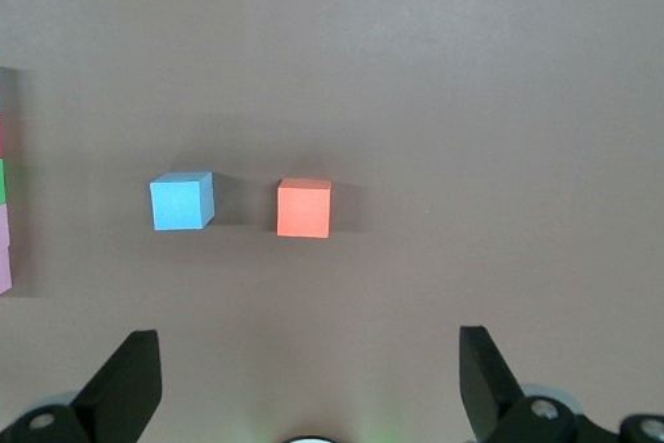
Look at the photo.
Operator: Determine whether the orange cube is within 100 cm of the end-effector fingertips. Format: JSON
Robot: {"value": true}
